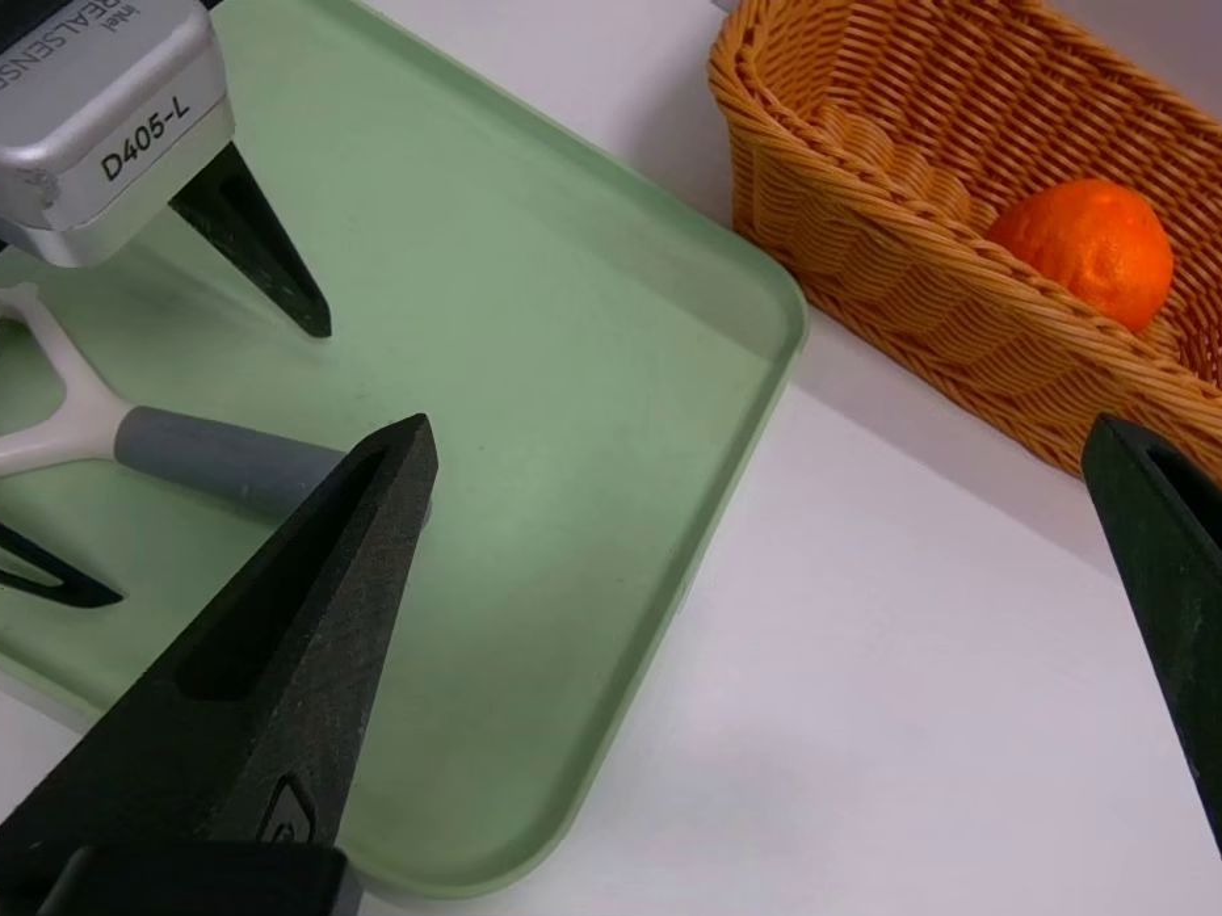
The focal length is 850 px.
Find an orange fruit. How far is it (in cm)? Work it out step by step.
Position in the image: (1080, 231)
Opposite edges: (1031, 196), (1169, 285)
Span in the image = √((1169 − 1031)² + (285 − 196)²) = 164 px
Physical span ≈ 6.4 cm
Depth = focal length × physical span ÷ span in the image = 850 × 6.4 ÷ 164 = 33.2 cm
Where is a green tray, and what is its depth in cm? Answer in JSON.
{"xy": [562, 316], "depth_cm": 32.0}
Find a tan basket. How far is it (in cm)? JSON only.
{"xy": [912, 106], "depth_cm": 42.5}
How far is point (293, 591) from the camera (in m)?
0.084
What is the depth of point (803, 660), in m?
0.290
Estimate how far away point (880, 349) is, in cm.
37.3
